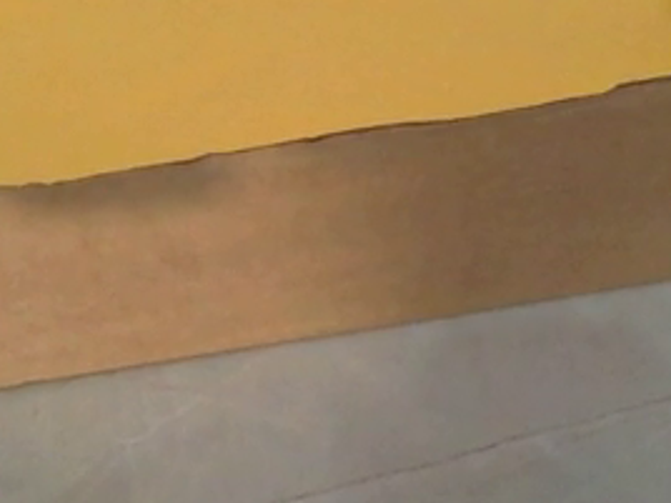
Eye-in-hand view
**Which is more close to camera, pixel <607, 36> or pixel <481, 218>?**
Pixel <481, 218>

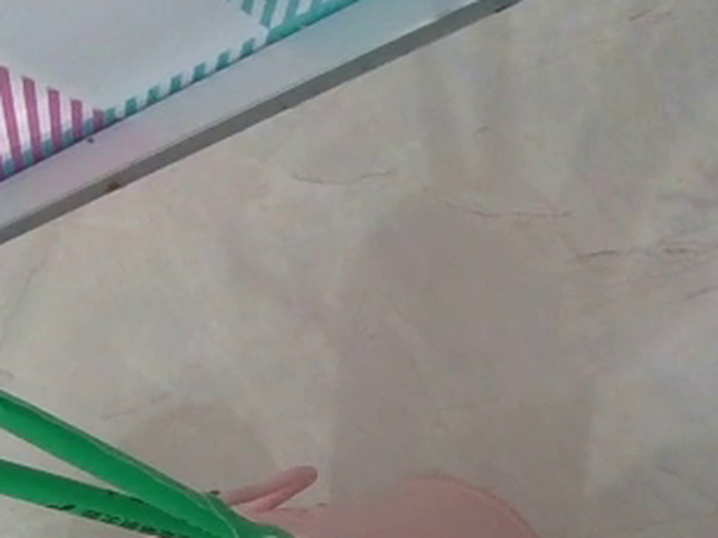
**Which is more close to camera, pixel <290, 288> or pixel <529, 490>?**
Pixel <529, 490>

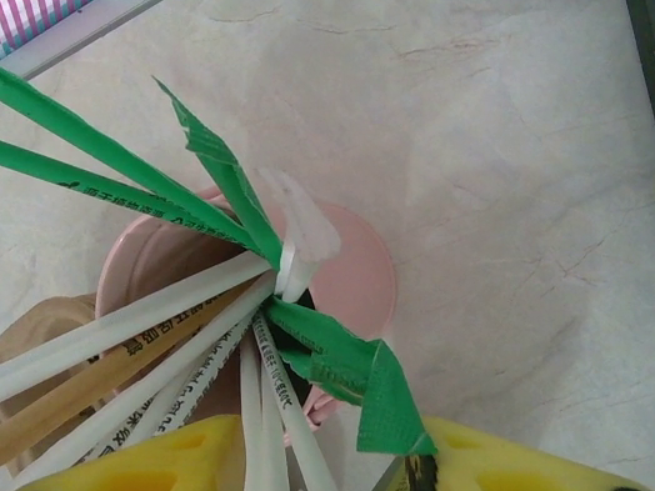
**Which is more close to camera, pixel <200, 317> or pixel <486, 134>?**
Pixel <200, 317>

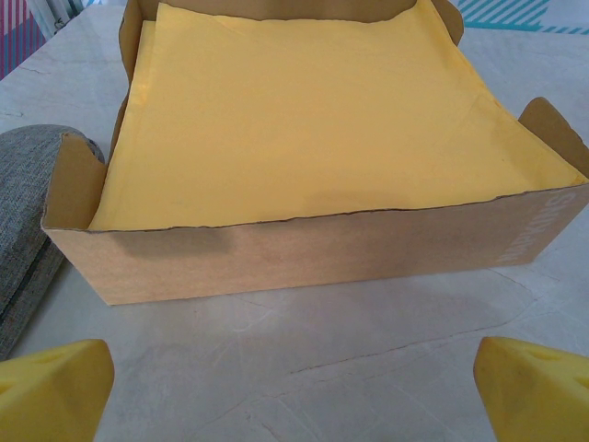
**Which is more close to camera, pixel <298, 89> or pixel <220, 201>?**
Pixel <220, 201>

